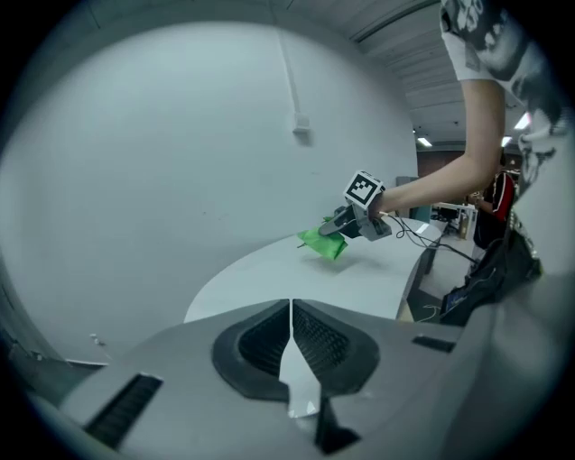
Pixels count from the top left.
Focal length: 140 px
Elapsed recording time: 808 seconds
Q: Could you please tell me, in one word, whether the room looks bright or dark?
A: Bright
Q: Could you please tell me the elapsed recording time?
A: 808 seconds
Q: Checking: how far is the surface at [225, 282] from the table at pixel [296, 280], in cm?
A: Around 23.6 cm.
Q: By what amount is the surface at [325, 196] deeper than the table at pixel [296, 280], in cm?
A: Around 38.7 cm.
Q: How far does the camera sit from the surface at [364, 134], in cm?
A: Around 82.4 cm.
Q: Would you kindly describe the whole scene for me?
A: A fisheye view from a gripper shows a white table beside a plain, pale wall. A person in a patterned top reaches in from the right with a handheld device bearing a black-and-white marker cube, which is touching a green cloth-like item. In the background on the right, there are bags or dark items, another person and ceiling lights.
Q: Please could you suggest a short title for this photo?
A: Handling Green Fabric on a White Table
